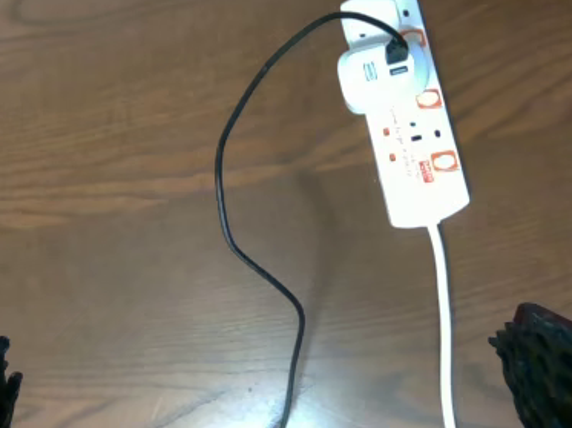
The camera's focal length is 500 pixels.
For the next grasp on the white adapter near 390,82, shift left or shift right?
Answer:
right
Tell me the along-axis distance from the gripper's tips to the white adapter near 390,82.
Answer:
316 mm
